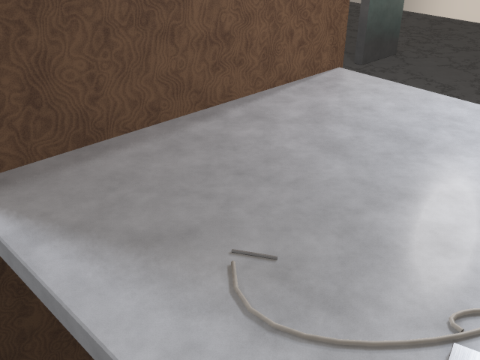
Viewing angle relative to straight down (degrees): 62°
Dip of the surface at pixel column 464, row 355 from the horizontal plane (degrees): 0°
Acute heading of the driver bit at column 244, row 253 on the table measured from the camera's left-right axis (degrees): 14°
